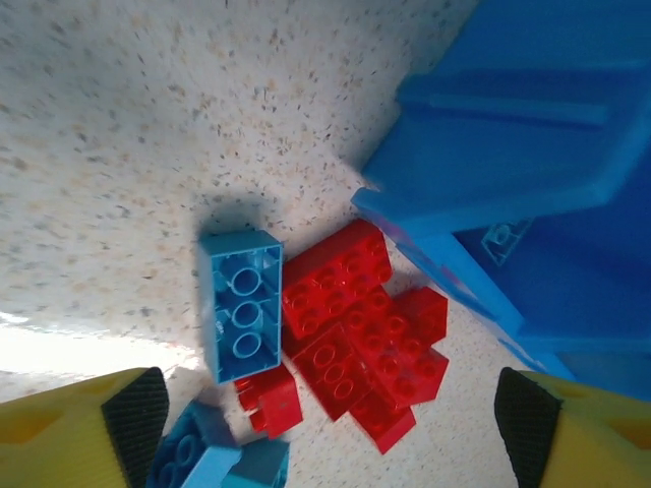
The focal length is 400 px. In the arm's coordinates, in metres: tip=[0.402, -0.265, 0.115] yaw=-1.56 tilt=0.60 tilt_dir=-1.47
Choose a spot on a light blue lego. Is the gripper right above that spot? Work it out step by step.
Light blue lego: at (240, 263)
Where the gripper would land: (213, 258)
Offset right in the picture ≈ 0.011 m
Offset up in the picture ≈ -0.004 m
Picture right, in the arm's axes = (cos(yaw), sin(yaw)) = (cos(-1.56), sin(-1.56)) = (0.011, -1.000)
Picture up, in the arm's axes = (-sin(yaw), cos(yaw)) = (1.000, 0.011)
Move = offset right × picture right + offset up × picture up = 0.011 × (0.011, -1.000) + (-0.004) × (1.000, 0.011) = (-0.004, -0.011) m
Goal = tip + move = (0.402, -0.265) + (-0.004, -0.011) = (0.398, -0.276) m
Length of the move = √((-0.004)² + (-0.011)²) = 0.012 m
Lined up (within 0.02 m)? 0.012 < 0.02, so yes
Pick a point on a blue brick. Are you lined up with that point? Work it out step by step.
Blue brick: at (195, 456)
Where the gripper would land: (213, 258)
Offset right in the picture ≈ -0.022 m
Offset up in the picture ≈ -0.092 m
Picture right, in the arm's axes = (cos(yaw), sin(yaw)) = (cos(-1.56), sin(-1.56)) = (0.011, -1.000)
Picture up, in the arm's axes = (-sin(yaw), cos(yaw)) = (1.000, 0.011)
Move = offset right × picture right + offset up × picture up = -0.022 × (0.011, -1.000) + (-0.092) × (1.000, 0.011) = (-0.092, 0.021) m
Goal = tip + move = (0.402, -0.265) + (-0.092, 0.021) = (0.310, -0.244) m
Length of the move = √((-0.092)² + 0.021²) = 0.094 m
Lined up (within 0.02 m)? 0.094 ≥ 0.02, so no
